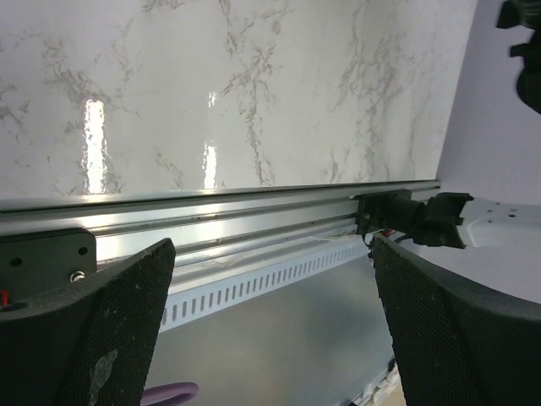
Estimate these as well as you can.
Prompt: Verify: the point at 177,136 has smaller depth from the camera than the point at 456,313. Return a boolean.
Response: false

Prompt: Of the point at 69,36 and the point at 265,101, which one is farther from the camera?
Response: The point at 265,101, by depth.

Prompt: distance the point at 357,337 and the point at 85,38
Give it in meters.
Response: Approximately 0.676 m.

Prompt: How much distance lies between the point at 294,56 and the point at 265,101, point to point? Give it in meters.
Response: It comes to 0.065 m.

